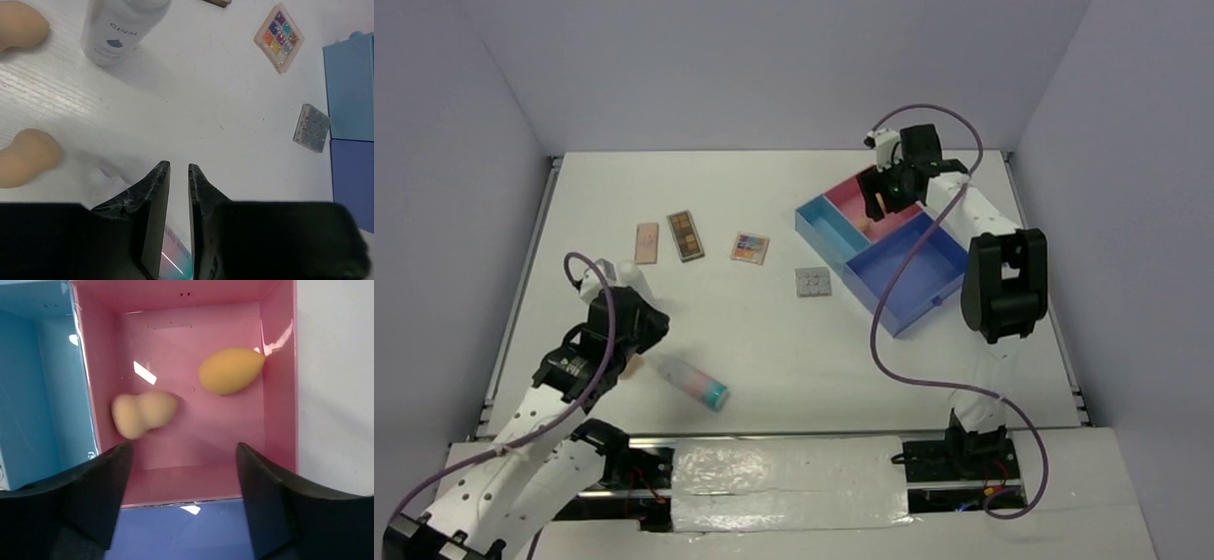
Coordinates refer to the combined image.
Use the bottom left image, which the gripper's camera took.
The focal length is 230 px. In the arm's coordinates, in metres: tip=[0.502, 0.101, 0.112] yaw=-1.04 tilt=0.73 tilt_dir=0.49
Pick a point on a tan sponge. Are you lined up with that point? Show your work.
Tan sponge: pixel (143, 414)
Spot straight below the gripper: (184, 425)
Error right in the image: about -0.035 m
Error up in the image: about 0.015 m
Image right, in the arm's axes = (cos(yaw), sin(yaw)) = (cos(-1.04), sin(-1.04)) = (0.506, -0.862)
Image up, in the arm's axes = (-sin(yaw), cos(yaw)) = (0.862, 0.506)
Move = error right * image right + error up * image up = -0.035 * (0.506, -0.862) + 0.015 * (0.862, 0.506) = (-0.005, 0.038) m
New position = tip + move = (0.502, 0.101) + (-0.005, 0.038) = (0.497, 0.139) m
Distance to move = sqrt((-0.005)^2 + 0.038^2) = 0.038 m
Lined up (within 0.02 m)? 0.038 >= 0.02, so no
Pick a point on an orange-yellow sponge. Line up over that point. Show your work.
Orange-yellow sponge: pixel (230, 370)
Spot straight below the gripper: (184, 425)
Error right in the image: about 0.038 m
Error up in the image: about 0.052 m
Image right, in the arm's axes = (cos(yaw), sin(yaw)) = (cos(-1.04), sin(-1.04)) = (0.506, -0.862)
Image up, in the arm's axes = (-sin(yaw), cos(yaw)) = (0.862, 0.506)
Move = error right * image right + error up * image up = 0.038 * (0.506, -0.862) + 0.052 * (0.862, 0.506) = (0.064, -0.006) m
New position = tip + move = (0.502, 0.101) + (0.064, -0.006) = (0.566, 0.095) m
Distance to move = sqrt(0.064^2 + (-0.006)^2) = 0.064 m
Lined up before moving (within 0.02 m)? 0.064 >= 0.02, so no
